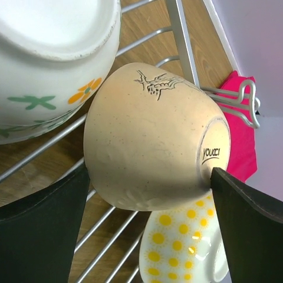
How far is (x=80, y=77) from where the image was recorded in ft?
0.297

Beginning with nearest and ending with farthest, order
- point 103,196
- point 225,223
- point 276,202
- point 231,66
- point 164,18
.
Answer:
point 276,202 → point 225,223 → point 103,196 → point 164,18 → point 231,66

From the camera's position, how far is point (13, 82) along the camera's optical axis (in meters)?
0.075

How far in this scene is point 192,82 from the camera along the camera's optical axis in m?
0.192

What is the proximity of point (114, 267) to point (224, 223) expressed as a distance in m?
0.173

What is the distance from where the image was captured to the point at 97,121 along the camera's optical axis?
0.461ft

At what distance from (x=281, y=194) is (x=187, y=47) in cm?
44.6

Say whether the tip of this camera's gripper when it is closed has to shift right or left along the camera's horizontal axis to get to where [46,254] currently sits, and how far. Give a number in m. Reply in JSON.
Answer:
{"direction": "left", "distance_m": 0.044}

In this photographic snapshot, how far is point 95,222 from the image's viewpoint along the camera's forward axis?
8.67 inches

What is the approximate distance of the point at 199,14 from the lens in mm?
311

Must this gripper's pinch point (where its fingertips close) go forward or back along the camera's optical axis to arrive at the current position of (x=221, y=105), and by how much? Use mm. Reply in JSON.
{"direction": "forward", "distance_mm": 48}

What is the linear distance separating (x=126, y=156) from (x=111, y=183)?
0.022 metres

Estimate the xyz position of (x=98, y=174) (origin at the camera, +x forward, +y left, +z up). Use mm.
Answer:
(145, 26, -21)

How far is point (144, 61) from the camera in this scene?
0.244m

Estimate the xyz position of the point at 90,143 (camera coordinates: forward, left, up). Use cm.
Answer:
(14.2, 3.1, -0.1)

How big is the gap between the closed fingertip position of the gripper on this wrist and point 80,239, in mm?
108

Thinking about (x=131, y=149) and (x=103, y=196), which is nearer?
(x=131, y=149)

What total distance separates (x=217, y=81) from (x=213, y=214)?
24.3 centimetres

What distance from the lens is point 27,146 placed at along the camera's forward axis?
16.9 centimetres

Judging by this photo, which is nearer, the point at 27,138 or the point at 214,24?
the point at 27,138

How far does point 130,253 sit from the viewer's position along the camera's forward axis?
26.1 centimetres

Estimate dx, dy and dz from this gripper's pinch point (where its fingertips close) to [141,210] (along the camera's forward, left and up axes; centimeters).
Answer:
(0.9, 0.5, -2.7)

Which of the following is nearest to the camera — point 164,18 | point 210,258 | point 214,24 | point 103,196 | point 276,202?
point 276,202

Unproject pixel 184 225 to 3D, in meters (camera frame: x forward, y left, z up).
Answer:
(0.193, -0.036, -0.071)

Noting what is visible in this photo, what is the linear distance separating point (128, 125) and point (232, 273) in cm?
9.1

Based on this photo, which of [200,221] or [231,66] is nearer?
[200,221]

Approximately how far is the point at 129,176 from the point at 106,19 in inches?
3.21
